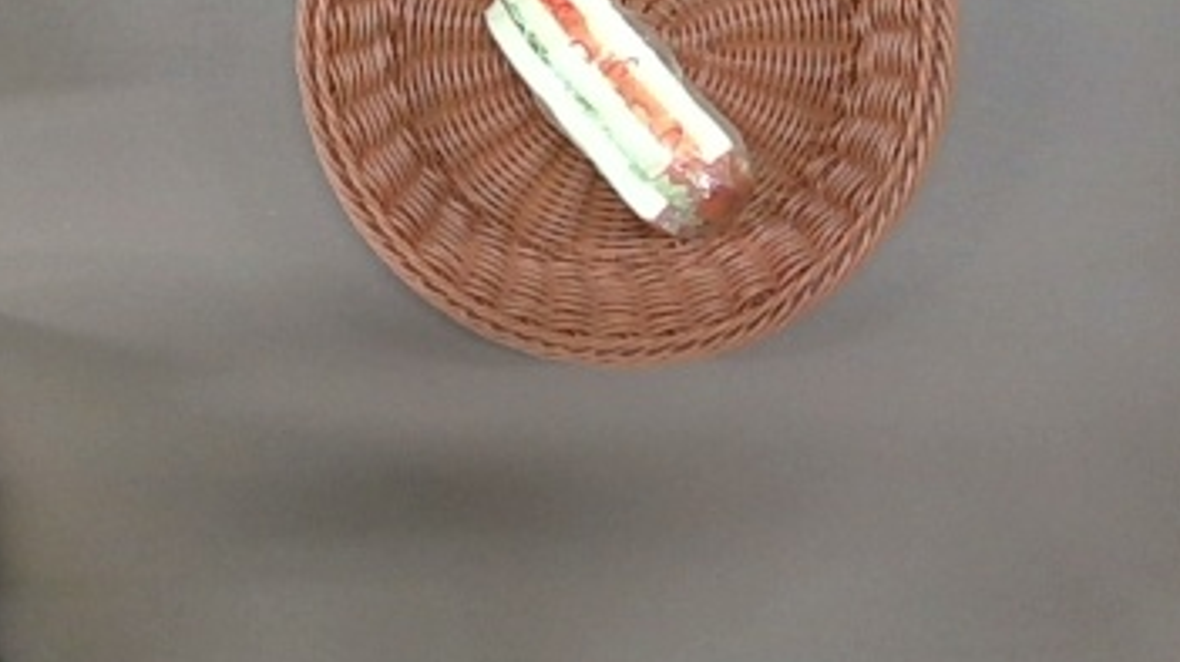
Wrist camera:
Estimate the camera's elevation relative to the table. Approximately 0.647 metres.
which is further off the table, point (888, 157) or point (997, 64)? Point (888, 157).
